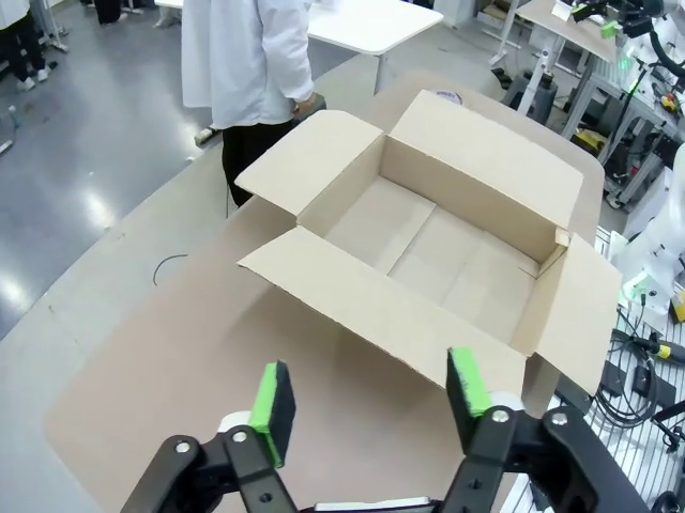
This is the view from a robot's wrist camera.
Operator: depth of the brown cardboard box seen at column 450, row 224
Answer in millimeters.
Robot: Roughly 670 mm.
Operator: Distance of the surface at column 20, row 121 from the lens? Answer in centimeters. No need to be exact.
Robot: Depth: 217 cm.
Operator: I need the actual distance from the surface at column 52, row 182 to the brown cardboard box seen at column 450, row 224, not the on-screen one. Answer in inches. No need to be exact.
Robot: About 90 in.
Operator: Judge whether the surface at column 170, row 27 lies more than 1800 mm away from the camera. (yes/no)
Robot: Yes.
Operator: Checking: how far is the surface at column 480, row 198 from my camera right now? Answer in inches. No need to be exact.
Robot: Roughly 24 in.
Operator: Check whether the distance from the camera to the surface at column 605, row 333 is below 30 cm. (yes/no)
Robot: No.
